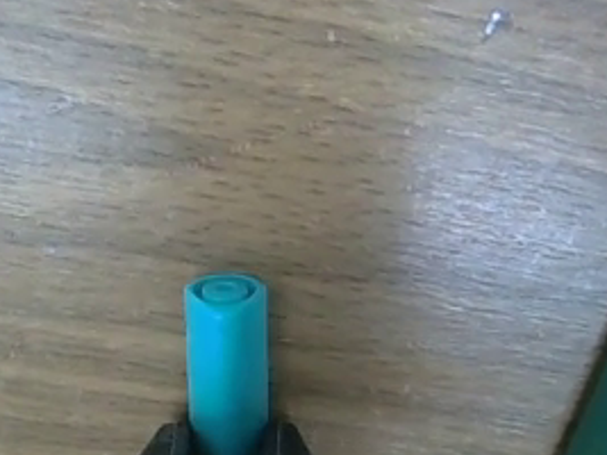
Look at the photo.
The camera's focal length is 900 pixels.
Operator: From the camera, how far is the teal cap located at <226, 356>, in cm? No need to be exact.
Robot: 13 cm
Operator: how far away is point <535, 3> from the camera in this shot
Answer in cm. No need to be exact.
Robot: 12 cm
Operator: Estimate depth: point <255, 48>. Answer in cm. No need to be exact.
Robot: 12 cm
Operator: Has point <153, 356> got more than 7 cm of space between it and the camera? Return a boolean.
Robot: true
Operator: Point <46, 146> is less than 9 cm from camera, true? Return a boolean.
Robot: false
